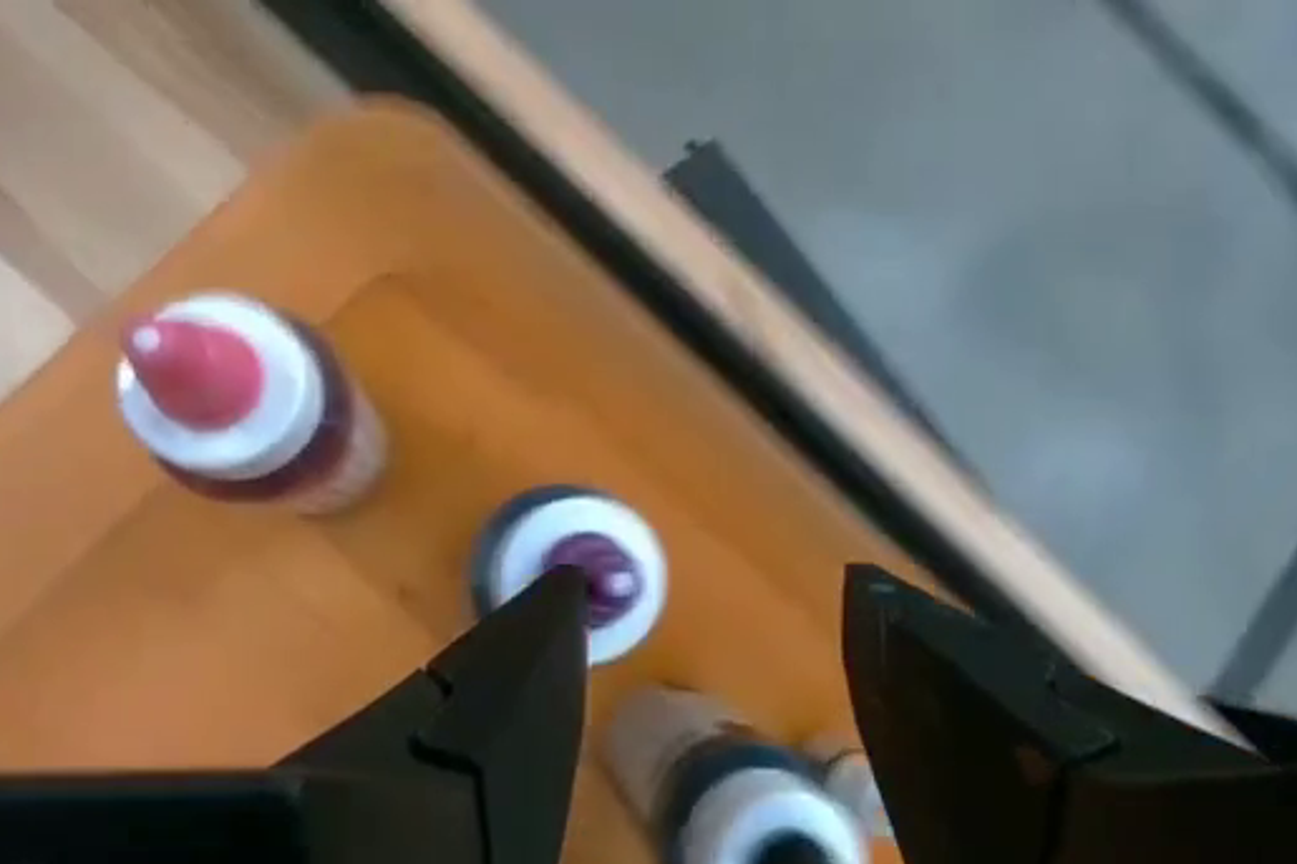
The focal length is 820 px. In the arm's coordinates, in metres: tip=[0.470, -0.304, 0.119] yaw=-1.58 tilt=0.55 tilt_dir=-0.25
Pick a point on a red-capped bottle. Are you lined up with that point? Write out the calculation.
Red-capped bottle: pixel (248, 414)
Spot straight below the gripper: (619, 592)
Offset right in the image ≈ -0.068 m
Offset up in the image ≈ 0.025 m
Image right, in the arm's axes = (cos(yaw), sin(yaw)) = (cos(-1.58), sin(-1.58)) = (-0.009, -1.000)
Image up, in the arm's axes = (-sin(yaw), cos(yaw)) = (1.000, -0.009)
Move = offset right * image right + offset up * image up = -0.068 * (-0.009, -1.000) + 0.025 * (1.000, -0.009) = (0.026, 0.068) m
Goal = tip + move = (0.470, -0.304) + (0.026, 0.068) = (0.496, -0.236) m
Distance to move = sqrt(0.026^2 + 0.068^2) = 0.073 m
Lined up (within 0.02 m)? 0.073 >= 0.02, so no
